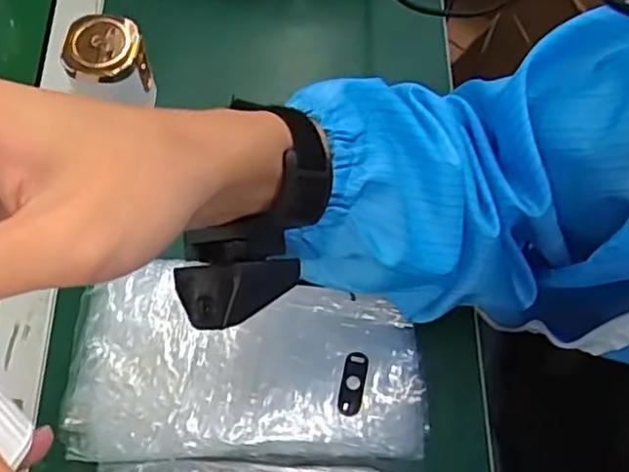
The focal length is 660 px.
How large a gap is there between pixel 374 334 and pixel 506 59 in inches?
36.18

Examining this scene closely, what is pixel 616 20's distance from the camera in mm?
346

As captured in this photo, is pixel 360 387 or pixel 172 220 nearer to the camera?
pixel 172 220

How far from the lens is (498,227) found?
364 millimetres

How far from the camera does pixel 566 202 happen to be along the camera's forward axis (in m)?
0.358

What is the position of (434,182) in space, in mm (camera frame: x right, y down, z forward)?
(61, -27, 340)

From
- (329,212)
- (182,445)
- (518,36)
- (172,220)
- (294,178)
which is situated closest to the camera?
(172,220)

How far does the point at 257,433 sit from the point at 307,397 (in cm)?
3.8

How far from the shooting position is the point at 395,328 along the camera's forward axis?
17.36 inches

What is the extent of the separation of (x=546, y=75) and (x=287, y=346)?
0.735 feet

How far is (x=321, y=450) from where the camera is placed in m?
0.409

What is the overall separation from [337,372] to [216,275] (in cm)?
17.3

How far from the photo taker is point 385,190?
315 mm

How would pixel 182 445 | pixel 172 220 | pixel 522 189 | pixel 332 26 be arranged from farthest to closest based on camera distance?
pixel 332 26
pixel 182 445
pixel 522 189
pixel 172 220

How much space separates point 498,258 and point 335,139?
13.4 cm

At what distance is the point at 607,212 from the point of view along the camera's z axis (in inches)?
12.97

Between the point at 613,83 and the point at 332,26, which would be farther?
the point at 332,26

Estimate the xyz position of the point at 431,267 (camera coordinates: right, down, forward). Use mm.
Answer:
(60, 16, 344)

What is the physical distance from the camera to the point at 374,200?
317mm

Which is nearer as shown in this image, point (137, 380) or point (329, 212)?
point (329, 212)

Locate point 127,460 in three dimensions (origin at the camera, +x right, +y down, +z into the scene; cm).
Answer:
(-11.5, 13.8, 40.1)

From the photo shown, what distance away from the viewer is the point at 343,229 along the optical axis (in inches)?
12.58

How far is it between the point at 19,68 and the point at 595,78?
0.546 metres
